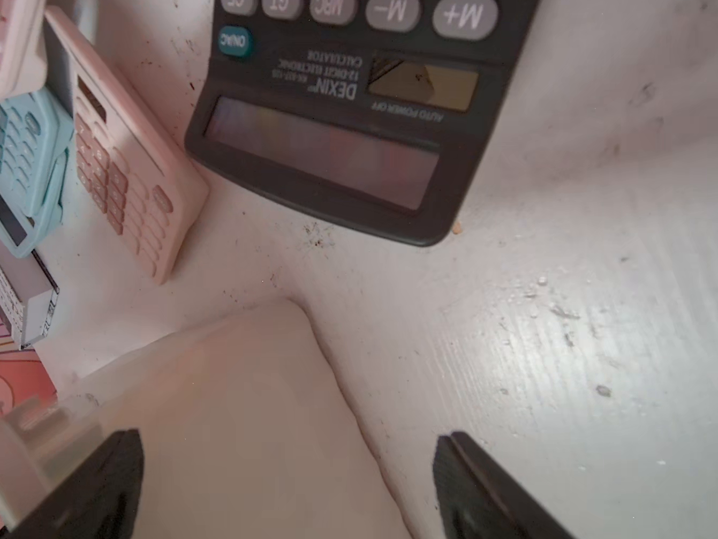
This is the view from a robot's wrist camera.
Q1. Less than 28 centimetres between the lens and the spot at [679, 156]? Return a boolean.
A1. true

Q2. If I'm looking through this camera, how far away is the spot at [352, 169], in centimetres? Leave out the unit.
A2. 12.7

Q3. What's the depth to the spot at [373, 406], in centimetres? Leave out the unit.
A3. 21.8

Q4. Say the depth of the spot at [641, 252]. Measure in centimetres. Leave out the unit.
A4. 13.4

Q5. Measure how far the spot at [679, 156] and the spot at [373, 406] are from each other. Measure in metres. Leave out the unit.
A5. 0.166

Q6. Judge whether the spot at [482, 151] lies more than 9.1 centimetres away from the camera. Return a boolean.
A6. true

